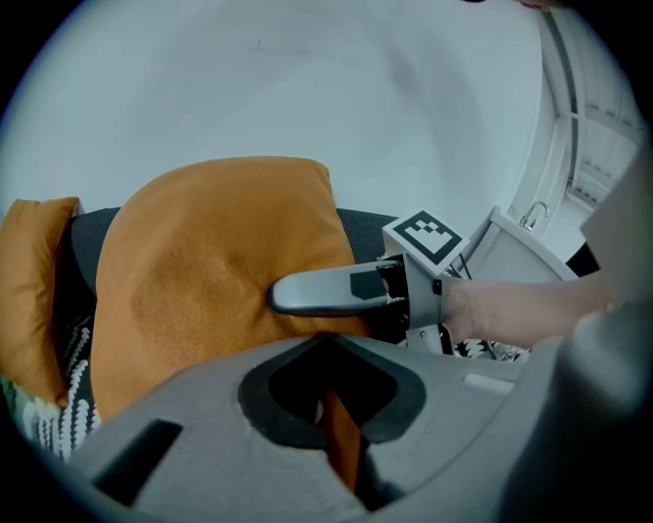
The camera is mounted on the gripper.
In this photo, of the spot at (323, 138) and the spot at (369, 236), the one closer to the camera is the spot at (323, 138).
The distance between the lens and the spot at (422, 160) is 30.6 centimeters.
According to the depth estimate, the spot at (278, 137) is 22.2 centimeters from the camera.
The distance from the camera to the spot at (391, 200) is 35.3 centimeters.
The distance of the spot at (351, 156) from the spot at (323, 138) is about 6.5 centimeters.
